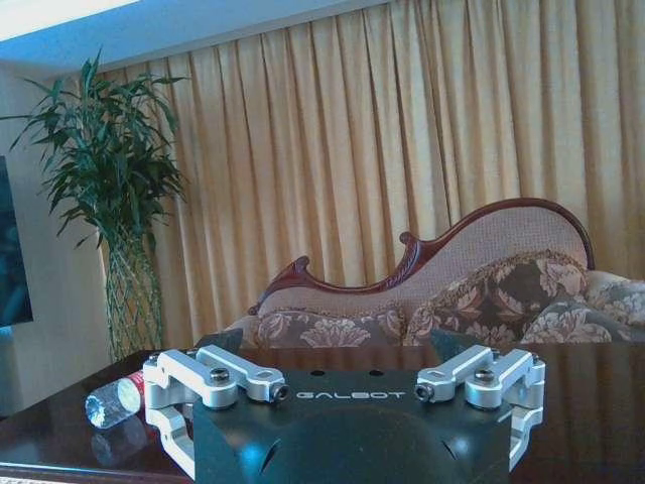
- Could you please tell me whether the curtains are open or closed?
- They are closed.
- At what distance from the camera does the point at 243,291 appear?
- 2.84m
- Depth order question: does the point at 140,107 come after the bottle near 117,394 going away from the camera? (yes/no)
- yes
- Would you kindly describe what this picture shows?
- A black and silver robot gripper is in front of a dark, shiny table with a clear plastic bottle lying on it, with an ornate floral sofa, a tall leafy plant and beige curtains behind.
